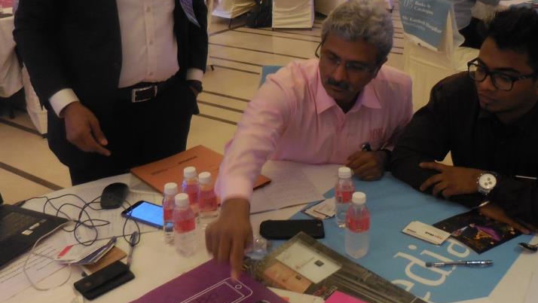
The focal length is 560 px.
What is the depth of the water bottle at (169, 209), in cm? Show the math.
Edges: (171, 182), (165, 242)
Actual span ≈ 14.3 cm
Apparent span = √((171 - 165)² + (242 - 182)²) = 60 px
Distance = focal length · actual span / apparent span = 560 · 14.3 / 60 = 133.5 cm
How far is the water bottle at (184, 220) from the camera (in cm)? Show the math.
Edges: (184, 192), (184, 255)
Actual span ≈ 13.7 cm
Apparent span = 255 - 192 = 63 px
Distance = focal length · actual span / apparent span = 560 · 13.7 / 63 = 121.8 cm
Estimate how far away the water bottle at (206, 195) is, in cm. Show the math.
Edges: (206, 171), (209, 218)
Actual span ≈ 11.2 cm
Apparent span = √((209 - 206)² + (218 - 171)²) = 47 px
Distance = focal length · actual span / apparent span = 560 · 11.2 / 47 = 133.4 cm
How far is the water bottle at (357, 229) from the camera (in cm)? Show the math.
Edges: (358, 191), (356, 259)
Actual span ≈ 15.3 cm
Apparent span = √((358 - 356)² + (259 - 191)²) = 68 px
Distance = focal length · actual span / apparent span = 560 · 15.3 / 68 = 126.0 cm
